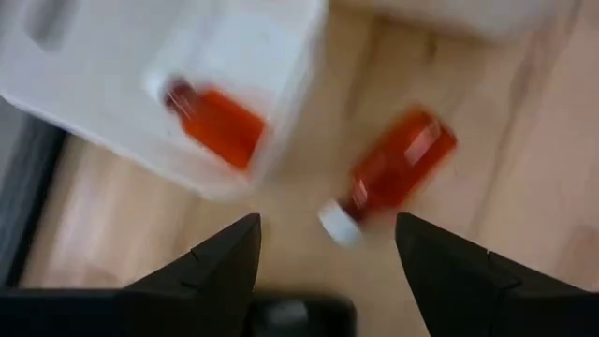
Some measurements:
The hand-frame displacement from the fingertips to the white cap near (340,225) is 0.016 m right, 0.051 m down and 0.088 m forward.
For the fingertips to be even with the red bottle near (410,149), the arm must advance 0.098 m.
The lateral offset of the red bottle near (410,149) from the gripper fingertips is 0.061 m right.
